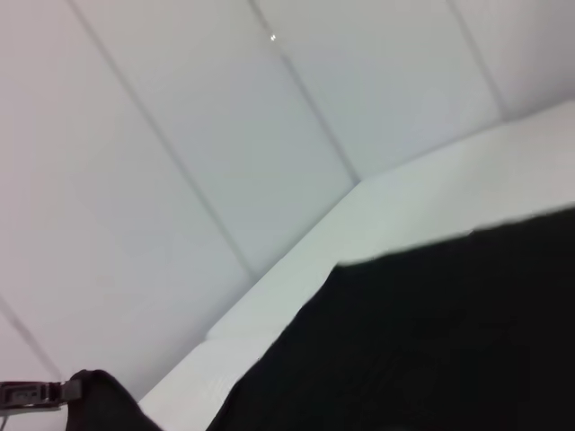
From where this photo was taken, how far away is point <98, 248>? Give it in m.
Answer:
0.96 metres
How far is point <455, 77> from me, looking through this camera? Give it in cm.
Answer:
110 centimetres
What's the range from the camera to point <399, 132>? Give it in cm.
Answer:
124 centimetres
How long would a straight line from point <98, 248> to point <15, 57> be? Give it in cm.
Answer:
35 centimetres
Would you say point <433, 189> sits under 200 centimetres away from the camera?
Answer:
yes
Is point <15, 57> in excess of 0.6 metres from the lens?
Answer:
yes
